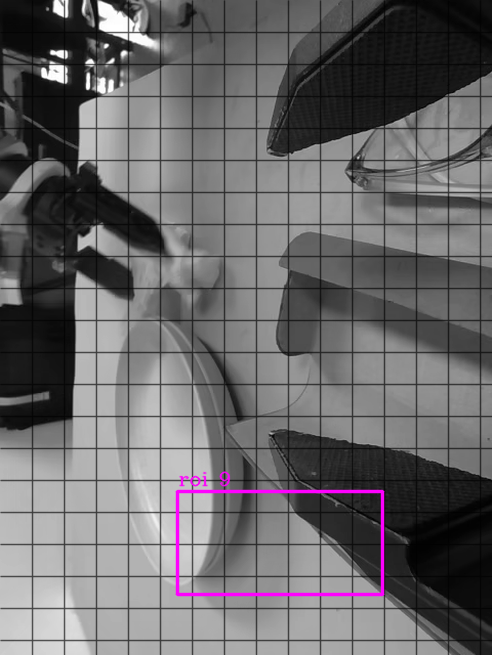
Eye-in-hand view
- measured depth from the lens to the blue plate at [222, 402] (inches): 10
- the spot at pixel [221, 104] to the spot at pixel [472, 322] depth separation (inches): 6
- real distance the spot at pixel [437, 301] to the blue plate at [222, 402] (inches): 6
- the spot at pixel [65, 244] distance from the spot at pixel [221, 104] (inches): 6
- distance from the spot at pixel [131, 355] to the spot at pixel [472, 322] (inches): 12
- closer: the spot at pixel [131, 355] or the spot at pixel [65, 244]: spot at pixel [65, 244]
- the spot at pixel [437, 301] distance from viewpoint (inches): 5
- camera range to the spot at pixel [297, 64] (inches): 3
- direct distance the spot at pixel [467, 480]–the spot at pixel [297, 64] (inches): 3
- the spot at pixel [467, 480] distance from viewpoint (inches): 3
